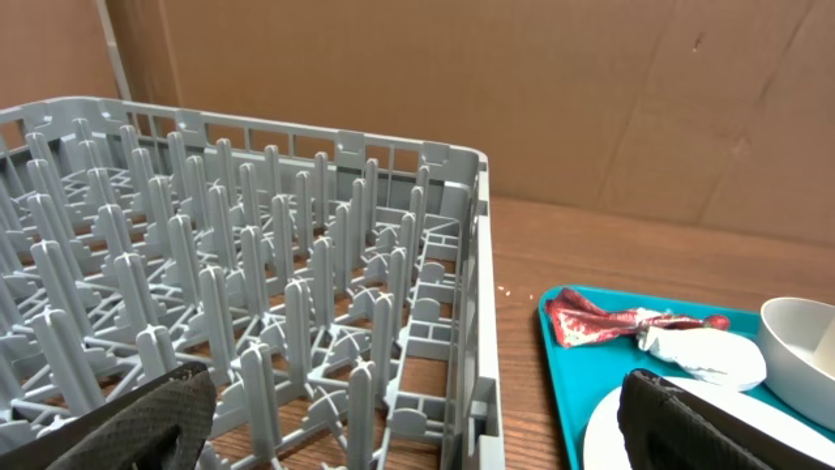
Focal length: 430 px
Input: If grasping right here misses the white tissue wad at x=718, y=354, was the gripper too far to the right or left in the camera view?
Output: left
Input: From the camera's view, a person staring at the red wrapper at x=587, y=325 hears 'look at the white tissue wad at x=718, y=354'. Which way do they turn, left or right?
Output: right
Input: Rotating the image by a full turn, which half holds the red wrapper at x=587, y=325, right or left?
Output: right
